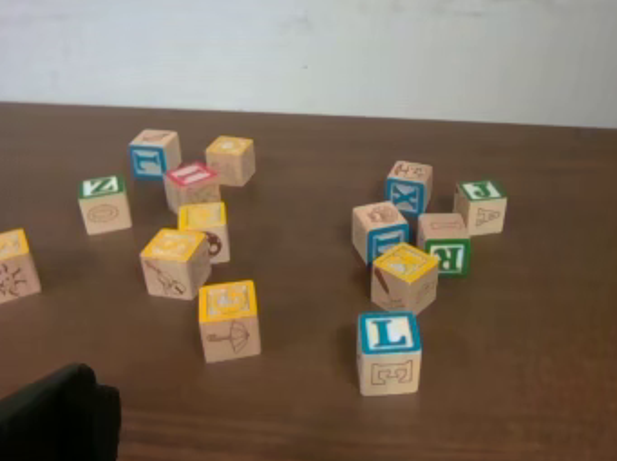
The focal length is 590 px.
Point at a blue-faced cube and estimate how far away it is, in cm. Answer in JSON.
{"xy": [380, 230], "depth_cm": 40.0}
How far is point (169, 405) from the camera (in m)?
0.303
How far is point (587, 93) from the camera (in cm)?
62.7
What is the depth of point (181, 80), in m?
0.628
